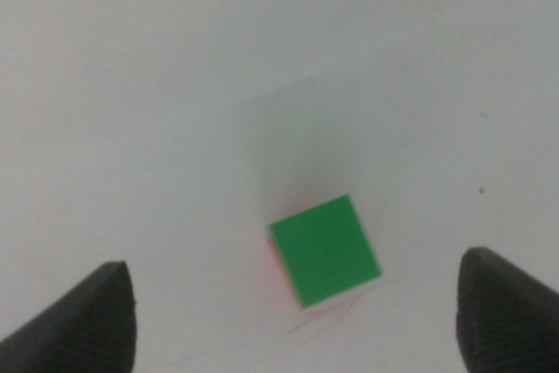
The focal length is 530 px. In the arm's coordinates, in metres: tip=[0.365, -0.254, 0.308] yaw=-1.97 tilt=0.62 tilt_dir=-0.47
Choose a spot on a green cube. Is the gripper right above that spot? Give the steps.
Green cube: pixel (326, 248)
Going straight down, the gripper lands at: (280, 290)
Offset right in the image ≈ 0.023 m
Offset up in the image ≈ 0.020 m
Image right, in the arm's axes = (cos(yaw), sin(yaw)) = (cos(-1.97), sin(-1.97)) = (-0.389, -0.921)
Image up, in the arm's axes = (-sin(yaw), cos(yaw)) = (0.921, -0.389)
Move = offset right × image right + offset up × image up = 0.023 × (-0.389, -0.921) + 0.020 × (0.921, -0.389) = (0.009, -0.029) m
Goal = tip + move = (0.365, -0.254) + (0.009, -0.029) = (0.374, -0.283) m
Distance to move = √(0.009² + (-0.029)²) = 0.030 m
Lined up (within 0.02 m)? 0.030 ≥ 0.02, so no
